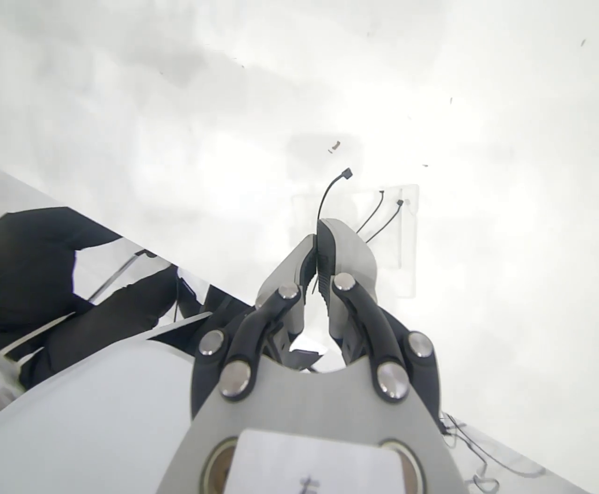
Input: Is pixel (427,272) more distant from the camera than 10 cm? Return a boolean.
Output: true
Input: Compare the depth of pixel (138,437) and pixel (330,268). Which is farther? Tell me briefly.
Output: In this photo, of pixel (138,437) and pixel (330,268), the more distant one is pixel (138,437).
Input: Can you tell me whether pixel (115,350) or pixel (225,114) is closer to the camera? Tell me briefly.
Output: Checking pixel (115,350) against pixel (225,114), the one with less depth is pixel (225,114).
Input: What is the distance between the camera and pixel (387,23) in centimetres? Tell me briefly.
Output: From where the picture was taken, pixel (387,23) is about 14.9 cm away.
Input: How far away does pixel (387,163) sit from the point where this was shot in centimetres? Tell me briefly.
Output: From the lens, pixel (387,163) is about 17.7 cm away.
